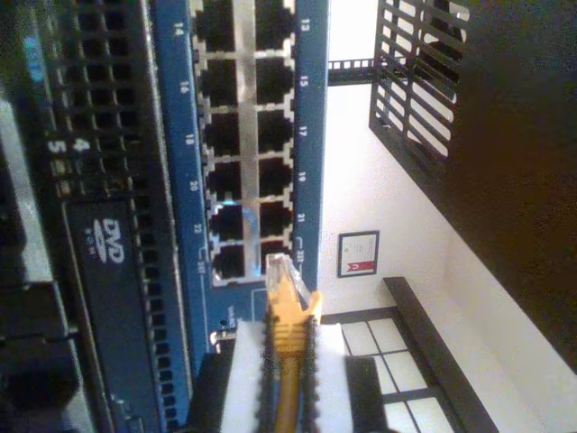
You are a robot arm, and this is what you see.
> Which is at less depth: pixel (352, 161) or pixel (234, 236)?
Of pixel (352, 161) and pixel (234, 236), the lower depth value goes to pixel (234, 236).
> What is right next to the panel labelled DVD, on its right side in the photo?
The blue panel with rows of numbered ports is to the right of the DVD panel, past a strip of black grille.
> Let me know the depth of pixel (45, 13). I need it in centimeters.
The camera is separated from pixel (45, 13) by 11 centimeters.
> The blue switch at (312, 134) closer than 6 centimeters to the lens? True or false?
False.
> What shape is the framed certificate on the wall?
The framed certificate is rectangular.
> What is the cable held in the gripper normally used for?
Connecting devices to a network
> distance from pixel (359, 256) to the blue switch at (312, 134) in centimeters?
The estimated distance from the blue switch at (312, 134) to pixel (359, 256) is 342 centimeters.
